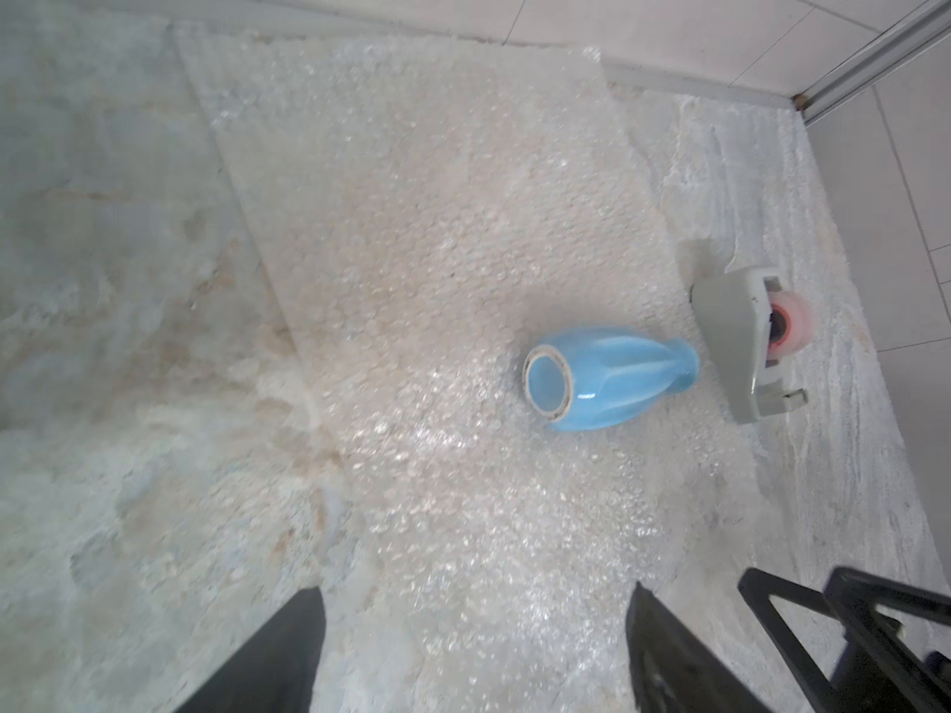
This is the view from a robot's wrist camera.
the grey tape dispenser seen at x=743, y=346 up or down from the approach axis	down
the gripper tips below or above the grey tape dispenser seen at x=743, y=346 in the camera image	below
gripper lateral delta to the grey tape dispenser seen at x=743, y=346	right: 20.4 centimeters
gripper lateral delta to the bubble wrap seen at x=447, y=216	left: 2.1 centimeters
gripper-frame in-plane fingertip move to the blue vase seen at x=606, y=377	right: 7.2 centimeters, down: 2.1 centimeters
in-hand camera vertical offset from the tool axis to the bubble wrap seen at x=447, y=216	up: 5.3 centimeters
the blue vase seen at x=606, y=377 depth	22.9 centimeters
